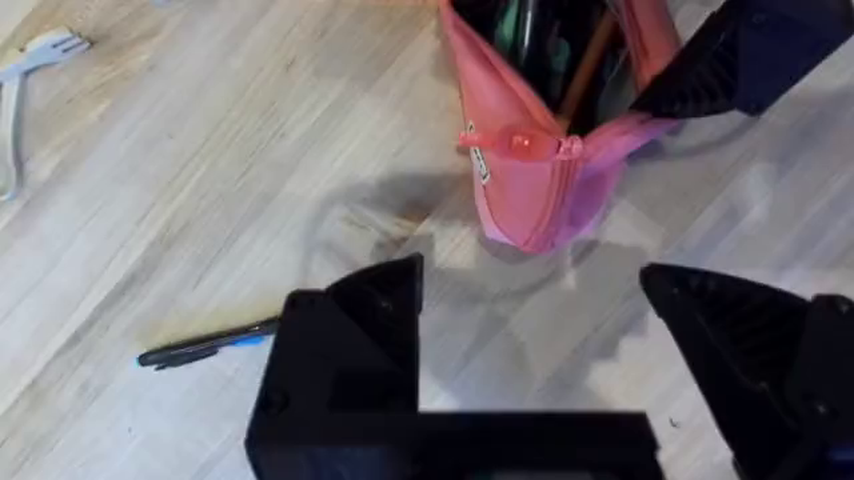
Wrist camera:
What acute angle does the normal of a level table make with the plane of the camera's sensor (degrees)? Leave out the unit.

87

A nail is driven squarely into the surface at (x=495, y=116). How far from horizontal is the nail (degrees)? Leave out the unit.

47

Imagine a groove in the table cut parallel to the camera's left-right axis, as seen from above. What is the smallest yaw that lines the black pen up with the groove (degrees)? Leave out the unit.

15

